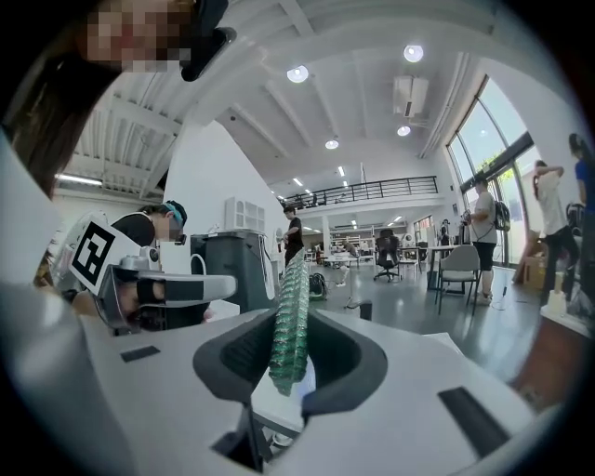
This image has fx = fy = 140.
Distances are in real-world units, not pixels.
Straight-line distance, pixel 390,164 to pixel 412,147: 1.35 metres.
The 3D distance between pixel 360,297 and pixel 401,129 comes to 5.72 metres.
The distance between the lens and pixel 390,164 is 5.11 metres.
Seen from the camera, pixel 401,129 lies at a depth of 3.46 metres.
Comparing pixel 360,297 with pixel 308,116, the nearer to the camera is pixel 360,297.
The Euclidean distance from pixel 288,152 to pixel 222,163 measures 5.03 metres.
